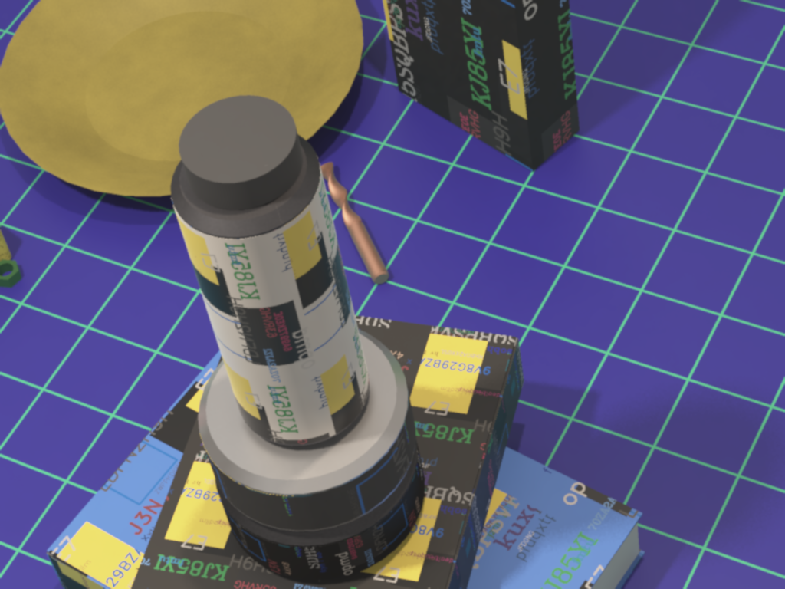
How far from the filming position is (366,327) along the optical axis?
2.997 ft

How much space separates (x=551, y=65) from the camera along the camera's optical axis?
1008mm

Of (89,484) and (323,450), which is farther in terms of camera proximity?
(89,484)

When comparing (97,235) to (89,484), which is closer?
(89,484)

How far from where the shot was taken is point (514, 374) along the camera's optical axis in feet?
2.953

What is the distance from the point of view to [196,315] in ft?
3.335

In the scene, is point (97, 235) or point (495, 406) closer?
point (495, 406)

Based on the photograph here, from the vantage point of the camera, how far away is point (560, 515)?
877 mm

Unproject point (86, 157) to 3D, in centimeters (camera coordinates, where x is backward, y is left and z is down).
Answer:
(-108.0, 16.4, -7.3)

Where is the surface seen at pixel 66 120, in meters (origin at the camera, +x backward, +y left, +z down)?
(-1.104, 0.178, -0.095)

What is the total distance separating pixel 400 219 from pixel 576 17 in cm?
16.9

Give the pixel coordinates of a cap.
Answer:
(241, 152)

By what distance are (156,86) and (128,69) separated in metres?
0.023

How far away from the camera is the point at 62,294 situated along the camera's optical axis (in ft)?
3.402

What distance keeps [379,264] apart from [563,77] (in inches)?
5.22

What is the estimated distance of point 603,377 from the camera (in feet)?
3.151

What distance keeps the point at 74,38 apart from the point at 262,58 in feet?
0.359

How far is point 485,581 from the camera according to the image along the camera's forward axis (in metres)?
0.861

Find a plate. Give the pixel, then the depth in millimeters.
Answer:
(159,69), 1126 millimeters
